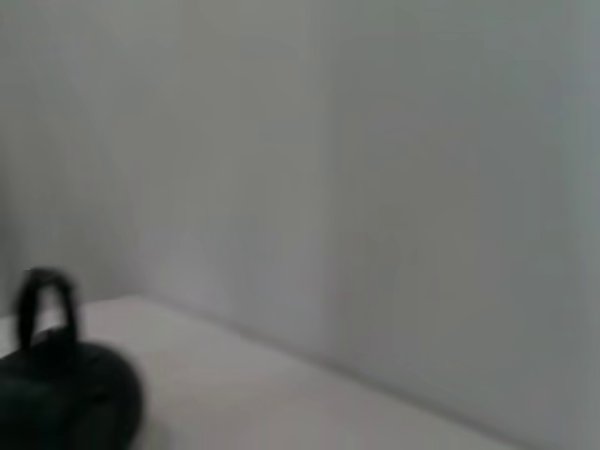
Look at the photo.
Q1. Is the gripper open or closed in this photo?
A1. No gripper can be clearly identified in the photo, so its state cannot be determined.

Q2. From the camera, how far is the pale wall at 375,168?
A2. 20.6in.

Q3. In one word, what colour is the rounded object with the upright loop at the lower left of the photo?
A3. Black

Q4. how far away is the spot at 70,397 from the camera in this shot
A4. 16.1in.

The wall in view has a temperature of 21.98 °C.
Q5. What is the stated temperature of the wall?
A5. 21.98 °C

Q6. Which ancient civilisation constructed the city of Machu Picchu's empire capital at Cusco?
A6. The Inca civilisation

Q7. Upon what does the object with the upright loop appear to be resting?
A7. On a flat white surface

